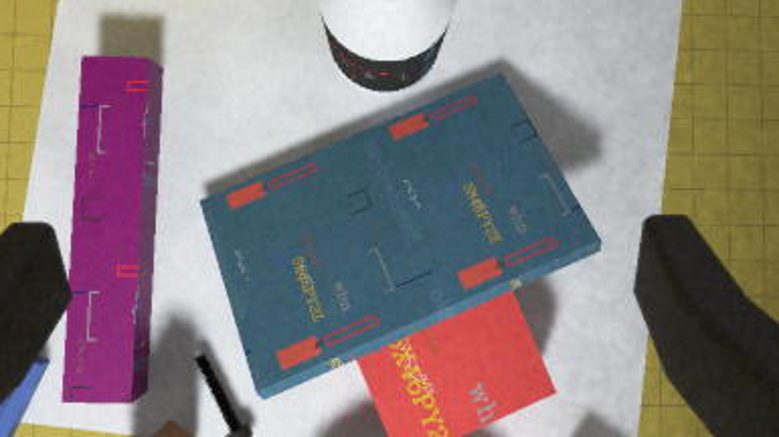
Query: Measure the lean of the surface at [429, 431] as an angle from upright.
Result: around 90°
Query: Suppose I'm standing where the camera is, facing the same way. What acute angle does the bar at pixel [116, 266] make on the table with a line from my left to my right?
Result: around 88°
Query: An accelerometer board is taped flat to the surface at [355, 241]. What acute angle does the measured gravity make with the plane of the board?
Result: around 62°
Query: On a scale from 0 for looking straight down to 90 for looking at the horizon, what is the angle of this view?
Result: around 1°
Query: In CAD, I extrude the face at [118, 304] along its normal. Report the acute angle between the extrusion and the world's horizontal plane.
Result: around 90°
